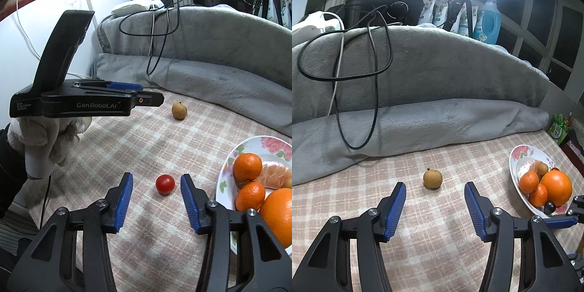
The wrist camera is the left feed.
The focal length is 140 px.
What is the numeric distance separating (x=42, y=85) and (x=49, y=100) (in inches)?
0.88

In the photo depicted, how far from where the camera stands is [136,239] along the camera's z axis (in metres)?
0.15

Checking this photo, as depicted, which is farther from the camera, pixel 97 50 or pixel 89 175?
pixel 97 50

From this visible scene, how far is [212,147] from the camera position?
20.0 centimetres

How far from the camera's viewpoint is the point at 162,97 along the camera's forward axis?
0.17 meters

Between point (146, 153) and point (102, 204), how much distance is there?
14.8cm

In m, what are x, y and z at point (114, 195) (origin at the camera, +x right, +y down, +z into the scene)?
(-0.023, 0.035, 0.093)

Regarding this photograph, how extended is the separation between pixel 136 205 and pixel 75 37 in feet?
0.66

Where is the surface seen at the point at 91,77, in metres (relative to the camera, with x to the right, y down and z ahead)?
(-0.184, -0.224, 0.396)

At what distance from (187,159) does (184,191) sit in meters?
0.10

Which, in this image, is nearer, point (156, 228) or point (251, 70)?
point (156, 228)

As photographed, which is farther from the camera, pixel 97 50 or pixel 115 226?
pixel 97 50

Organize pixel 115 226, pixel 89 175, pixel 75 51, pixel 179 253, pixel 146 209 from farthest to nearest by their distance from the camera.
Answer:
pixel 89 175
pixel 146 209
pixel 179 253
pixel 75 51
pixel 115 226

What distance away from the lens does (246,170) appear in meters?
0.12

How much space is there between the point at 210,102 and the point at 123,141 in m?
0.19

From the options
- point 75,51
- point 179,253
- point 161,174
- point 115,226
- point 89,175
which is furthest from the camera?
point 89,175

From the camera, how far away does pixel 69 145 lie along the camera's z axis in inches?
6.23

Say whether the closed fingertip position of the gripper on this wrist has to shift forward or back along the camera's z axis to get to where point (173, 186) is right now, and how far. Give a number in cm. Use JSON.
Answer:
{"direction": "forward", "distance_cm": 3.8}

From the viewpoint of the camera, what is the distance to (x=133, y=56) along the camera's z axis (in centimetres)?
33.3

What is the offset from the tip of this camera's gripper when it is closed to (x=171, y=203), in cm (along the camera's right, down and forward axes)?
(2.2, 4.2, 3.7)

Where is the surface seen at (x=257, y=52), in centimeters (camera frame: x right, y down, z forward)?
(20.2, -17.1, 14.7)

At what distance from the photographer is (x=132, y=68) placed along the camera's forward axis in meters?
0.33

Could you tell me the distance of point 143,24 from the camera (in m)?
0.24

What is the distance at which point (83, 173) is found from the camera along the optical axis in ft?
0.73

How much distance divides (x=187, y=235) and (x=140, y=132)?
0.18 m

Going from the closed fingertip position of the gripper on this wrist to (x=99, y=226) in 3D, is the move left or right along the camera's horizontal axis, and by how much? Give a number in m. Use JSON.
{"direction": "left", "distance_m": 0.034}

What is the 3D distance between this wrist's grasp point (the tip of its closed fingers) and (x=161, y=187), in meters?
0.04
